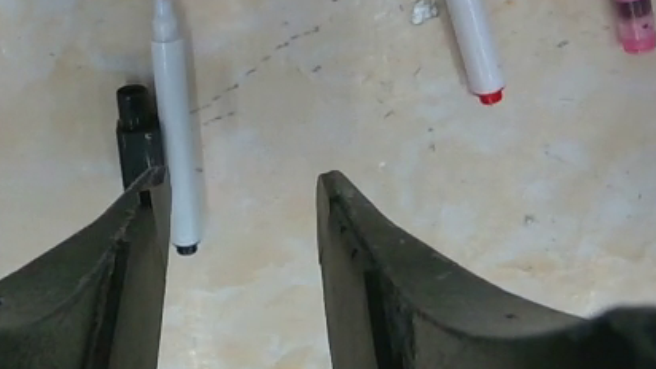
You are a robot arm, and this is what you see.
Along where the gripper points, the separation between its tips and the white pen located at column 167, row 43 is 4.7 centimeters.
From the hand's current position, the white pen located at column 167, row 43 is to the left.
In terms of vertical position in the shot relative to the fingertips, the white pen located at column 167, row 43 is further up.
